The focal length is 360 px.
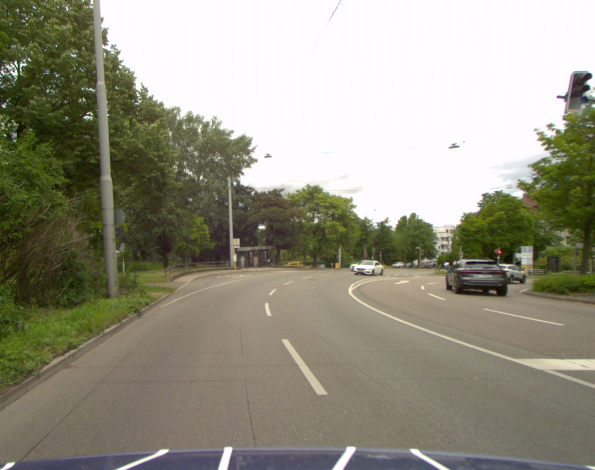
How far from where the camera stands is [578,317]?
11922mm

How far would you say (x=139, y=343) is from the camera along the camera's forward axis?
7032mm

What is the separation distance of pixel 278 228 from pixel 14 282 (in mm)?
39370

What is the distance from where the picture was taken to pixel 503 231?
217 ft

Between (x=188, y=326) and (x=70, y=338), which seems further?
(x=188, y=326)

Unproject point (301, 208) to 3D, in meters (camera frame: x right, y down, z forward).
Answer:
(0.18, -3.64, 51.92)

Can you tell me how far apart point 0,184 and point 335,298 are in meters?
13.1

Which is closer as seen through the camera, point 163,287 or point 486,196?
point 163,287

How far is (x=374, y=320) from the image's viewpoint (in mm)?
10662

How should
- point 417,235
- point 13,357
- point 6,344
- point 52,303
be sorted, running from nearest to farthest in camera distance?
point 13,357
point 6,344
point 52,303
point 417,235

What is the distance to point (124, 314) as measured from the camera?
866 centimetres

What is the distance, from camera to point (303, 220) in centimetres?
5167

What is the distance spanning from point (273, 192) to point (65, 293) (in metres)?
42.3

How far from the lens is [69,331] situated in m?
6.38

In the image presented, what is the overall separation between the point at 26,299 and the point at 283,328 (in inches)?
248

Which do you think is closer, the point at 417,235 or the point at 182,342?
the point at 182,342

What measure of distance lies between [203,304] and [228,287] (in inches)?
283

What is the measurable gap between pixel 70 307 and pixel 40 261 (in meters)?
1.45

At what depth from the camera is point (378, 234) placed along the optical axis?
70053 millimetres

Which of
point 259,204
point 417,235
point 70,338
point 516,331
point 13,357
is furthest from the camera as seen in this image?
point 417,235

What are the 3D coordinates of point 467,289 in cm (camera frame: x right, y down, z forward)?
(720, 245, 1746)

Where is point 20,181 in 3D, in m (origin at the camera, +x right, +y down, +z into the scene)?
(-6.38, -1.27, 7.47)

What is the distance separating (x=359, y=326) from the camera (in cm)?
960
